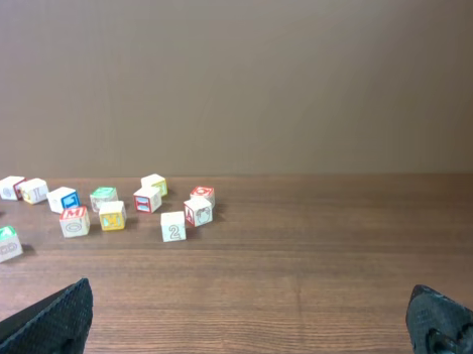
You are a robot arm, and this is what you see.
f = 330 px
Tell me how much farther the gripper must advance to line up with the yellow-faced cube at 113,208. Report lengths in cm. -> ~33.1 centimeters
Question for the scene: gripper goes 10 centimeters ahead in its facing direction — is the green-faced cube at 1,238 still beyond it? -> yep
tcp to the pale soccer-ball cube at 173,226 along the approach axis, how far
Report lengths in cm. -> ~29.5 centimeters
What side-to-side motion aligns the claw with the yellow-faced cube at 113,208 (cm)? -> 19.5 centimeters left
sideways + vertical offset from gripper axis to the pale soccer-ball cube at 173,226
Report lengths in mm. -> 102 millimeters left / 163 millimeters down
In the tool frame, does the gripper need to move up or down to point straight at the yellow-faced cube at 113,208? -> down
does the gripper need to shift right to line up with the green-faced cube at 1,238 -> nope
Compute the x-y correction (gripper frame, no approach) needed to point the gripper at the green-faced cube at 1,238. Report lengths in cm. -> 30.5 centimeters left / 15.7 centimeters down
